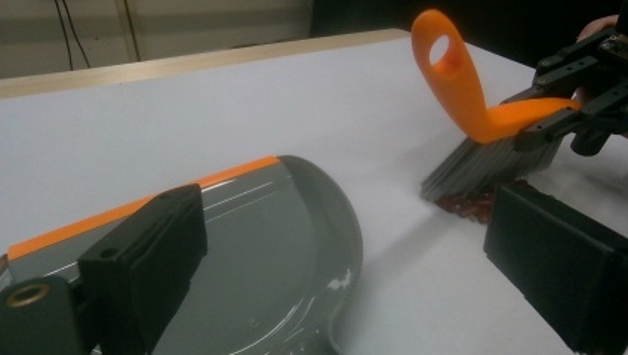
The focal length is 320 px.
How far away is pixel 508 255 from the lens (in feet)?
0.256

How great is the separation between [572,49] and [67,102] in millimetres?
438

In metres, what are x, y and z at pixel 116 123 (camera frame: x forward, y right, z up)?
(0.284, -0.175, 0.048)

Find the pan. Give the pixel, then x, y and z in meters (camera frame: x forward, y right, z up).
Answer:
(259, 244), at (0.202, -0.033, -0.043)

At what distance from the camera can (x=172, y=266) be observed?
0.072 m

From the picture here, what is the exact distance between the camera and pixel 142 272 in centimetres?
6.1

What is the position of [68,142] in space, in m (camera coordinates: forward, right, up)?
(0.257, -0.197, 0.028)

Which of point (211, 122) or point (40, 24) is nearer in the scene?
point (211, 122)

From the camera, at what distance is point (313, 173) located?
0.764 feet

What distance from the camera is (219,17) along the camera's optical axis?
1.447 meters

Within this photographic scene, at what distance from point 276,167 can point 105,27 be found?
4.289ft

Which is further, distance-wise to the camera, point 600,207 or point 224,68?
point 224,68

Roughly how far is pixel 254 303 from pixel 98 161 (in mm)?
171

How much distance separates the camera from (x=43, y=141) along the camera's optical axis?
0.254 metres

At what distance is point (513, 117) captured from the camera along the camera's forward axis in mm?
215

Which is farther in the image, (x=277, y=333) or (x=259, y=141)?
(x=259, y=141)

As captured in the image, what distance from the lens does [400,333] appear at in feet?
0.565

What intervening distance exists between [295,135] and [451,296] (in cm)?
18.7
